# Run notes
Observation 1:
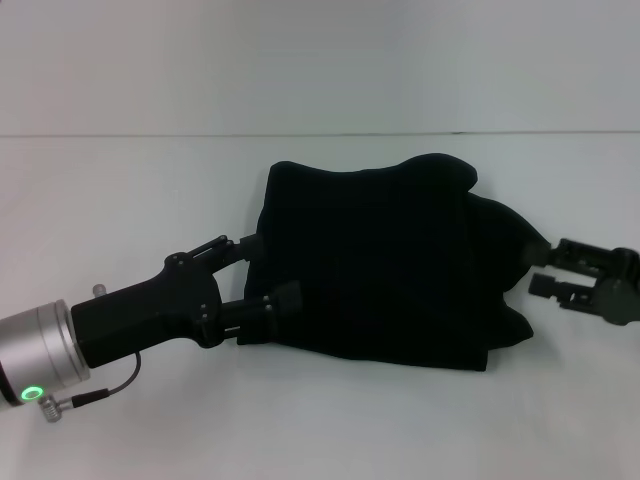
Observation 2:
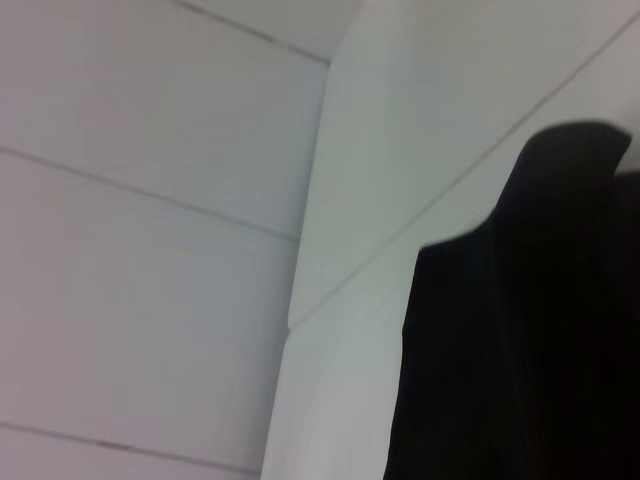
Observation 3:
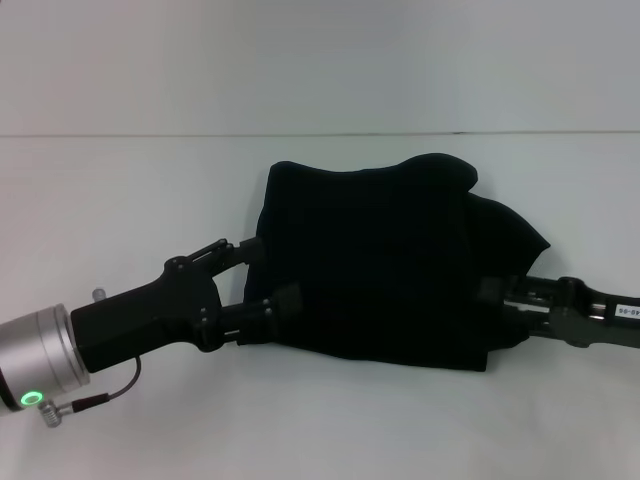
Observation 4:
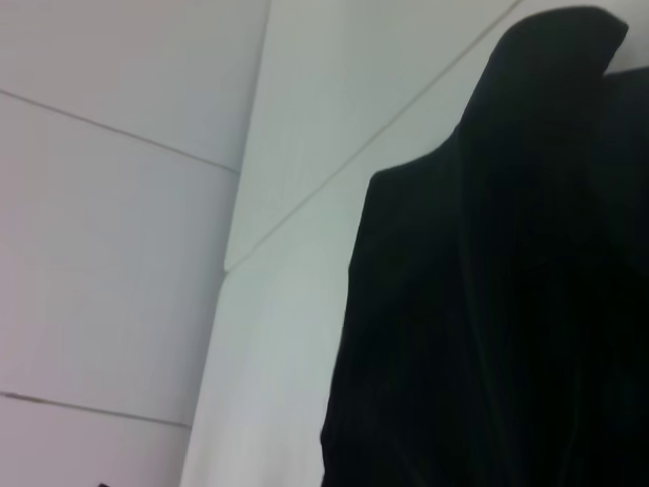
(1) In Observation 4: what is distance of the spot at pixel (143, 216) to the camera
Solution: around 924 mm
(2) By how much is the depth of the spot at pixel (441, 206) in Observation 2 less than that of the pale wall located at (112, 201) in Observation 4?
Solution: 349 mm
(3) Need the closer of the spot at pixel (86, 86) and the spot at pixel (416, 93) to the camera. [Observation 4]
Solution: the spot at pixel (416, 93)
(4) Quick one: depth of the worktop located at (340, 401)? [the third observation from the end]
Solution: around 651 mm
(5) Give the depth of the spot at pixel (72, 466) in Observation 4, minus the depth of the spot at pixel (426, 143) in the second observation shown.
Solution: 167 mm
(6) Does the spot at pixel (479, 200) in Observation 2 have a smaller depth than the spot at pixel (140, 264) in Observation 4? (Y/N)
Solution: Y
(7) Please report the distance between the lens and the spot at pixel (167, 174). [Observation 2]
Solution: around 1016 mm
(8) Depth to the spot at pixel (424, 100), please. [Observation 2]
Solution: around 680 mm
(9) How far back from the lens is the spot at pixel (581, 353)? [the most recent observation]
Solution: around 260 mm
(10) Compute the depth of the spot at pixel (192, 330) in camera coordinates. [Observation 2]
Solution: around 942 mm
